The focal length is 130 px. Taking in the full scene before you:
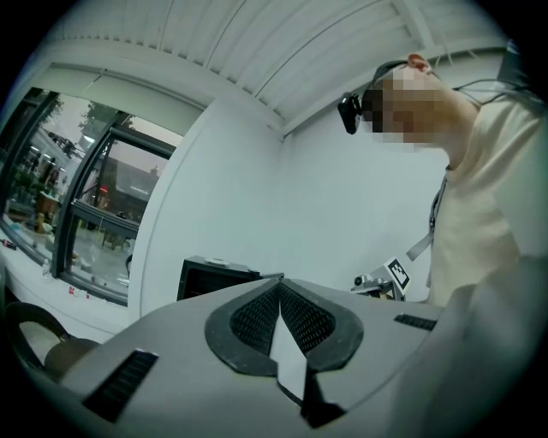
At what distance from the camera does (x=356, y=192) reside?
2.486 feet

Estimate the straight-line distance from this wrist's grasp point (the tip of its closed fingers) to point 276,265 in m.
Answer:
1.006

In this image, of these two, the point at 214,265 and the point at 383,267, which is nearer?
the point at 383,267

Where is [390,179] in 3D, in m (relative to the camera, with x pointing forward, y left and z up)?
(0.606, -0.690, 0.225)

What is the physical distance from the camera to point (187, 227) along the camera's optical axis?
2.704 ft

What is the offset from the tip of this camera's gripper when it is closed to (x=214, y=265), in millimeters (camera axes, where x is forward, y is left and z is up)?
(495, 323, -200)

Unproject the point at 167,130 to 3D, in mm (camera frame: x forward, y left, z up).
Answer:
(896, 1057, 845)

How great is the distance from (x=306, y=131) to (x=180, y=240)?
5.447 feet

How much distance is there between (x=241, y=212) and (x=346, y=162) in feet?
3.095

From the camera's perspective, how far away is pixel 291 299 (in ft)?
0.296

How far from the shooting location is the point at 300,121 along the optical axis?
1362 millimetres

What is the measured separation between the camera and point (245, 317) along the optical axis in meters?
0.066

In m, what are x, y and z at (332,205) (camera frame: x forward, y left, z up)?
(0.859, -0.399, 0.077)

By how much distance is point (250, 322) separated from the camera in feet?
0.227

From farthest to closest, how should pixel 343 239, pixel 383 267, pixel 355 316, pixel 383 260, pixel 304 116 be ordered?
1. pixel 304 116
2. pixel 343 239
3. pixel 383 260
4. pixel 383 267
5. pixel 355 316

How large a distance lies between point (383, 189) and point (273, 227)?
36.55 inches

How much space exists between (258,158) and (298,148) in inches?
18.24

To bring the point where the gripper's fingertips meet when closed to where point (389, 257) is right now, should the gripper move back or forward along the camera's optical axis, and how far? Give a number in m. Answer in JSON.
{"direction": "forward", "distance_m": 0.400}

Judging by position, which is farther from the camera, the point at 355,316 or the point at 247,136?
the point at 247,136

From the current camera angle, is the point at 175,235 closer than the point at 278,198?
Yes

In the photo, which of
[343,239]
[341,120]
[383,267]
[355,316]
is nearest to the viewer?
[355,316]

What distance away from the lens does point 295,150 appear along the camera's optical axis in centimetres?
134.9

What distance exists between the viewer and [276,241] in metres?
1.137

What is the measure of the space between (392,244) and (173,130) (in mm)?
1907

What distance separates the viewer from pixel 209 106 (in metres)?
0.979

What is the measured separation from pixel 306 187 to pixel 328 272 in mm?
699

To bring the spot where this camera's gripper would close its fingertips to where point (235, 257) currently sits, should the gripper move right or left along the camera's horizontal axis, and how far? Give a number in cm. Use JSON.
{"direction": "left", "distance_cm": 33.7}
